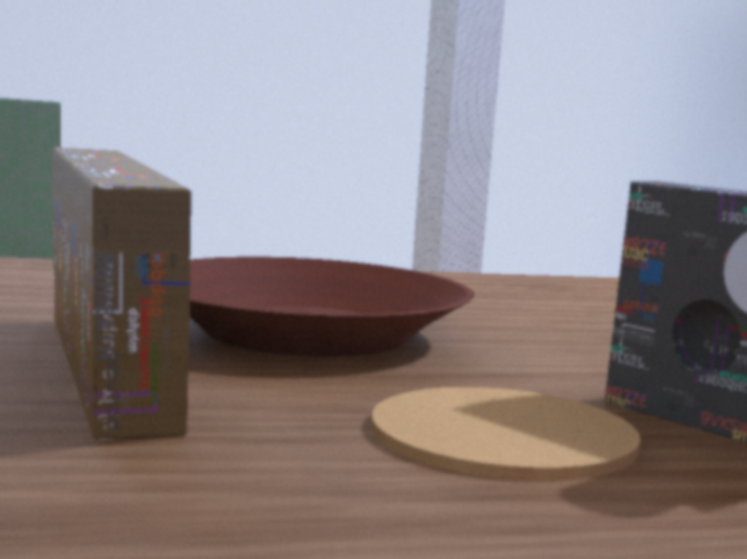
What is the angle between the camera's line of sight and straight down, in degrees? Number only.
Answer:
81
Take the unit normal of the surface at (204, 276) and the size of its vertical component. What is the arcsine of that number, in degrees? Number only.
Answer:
55
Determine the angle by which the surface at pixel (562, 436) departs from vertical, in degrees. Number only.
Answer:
90
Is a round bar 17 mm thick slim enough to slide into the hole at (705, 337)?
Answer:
Yes
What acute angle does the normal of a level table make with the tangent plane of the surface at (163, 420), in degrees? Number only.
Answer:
0
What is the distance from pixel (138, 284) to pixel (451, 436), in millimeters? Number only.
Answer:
102
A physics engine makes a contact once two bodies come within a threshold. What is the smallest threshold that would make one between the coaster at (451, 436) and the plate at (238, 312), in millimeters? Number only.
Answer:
42
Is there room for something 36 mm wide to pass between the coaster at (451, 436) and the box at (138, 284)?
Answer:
Yes
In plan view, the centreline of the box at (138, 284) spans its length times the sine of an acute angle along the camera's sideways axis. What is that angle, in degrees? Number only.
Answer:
20
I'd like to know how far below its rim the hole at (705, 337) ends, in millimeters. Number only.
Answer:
9
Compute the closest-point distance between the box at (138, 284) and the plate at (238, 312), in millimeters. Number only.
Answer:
4
